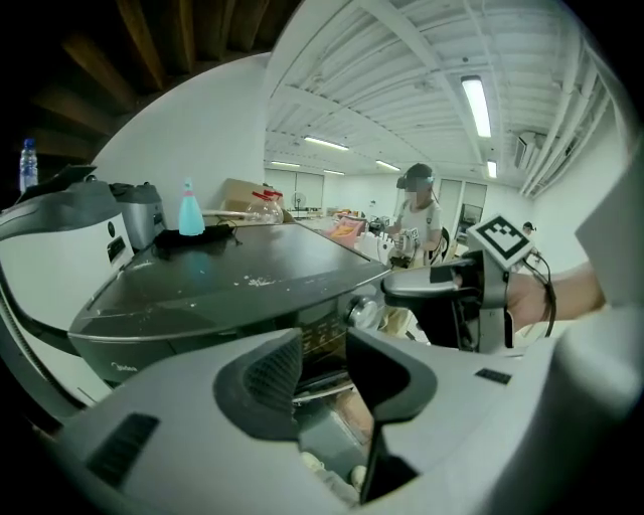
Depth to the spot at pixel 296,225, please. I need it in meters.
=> It's roughly 0.672 meters from the lens.
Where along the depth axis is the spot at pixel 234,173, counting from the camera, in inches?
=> Roughly 47.6 inches.
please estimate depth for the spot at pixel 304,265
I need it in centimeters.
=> Depth: 30.4 centimeters.
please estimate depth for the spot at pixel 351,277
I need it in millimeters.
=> The camera is 272 millimeters from the spot at pixel 351,277.
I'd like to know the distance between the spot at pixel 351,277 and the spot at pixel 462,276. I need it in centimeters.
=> I get 17.4 centimeters.
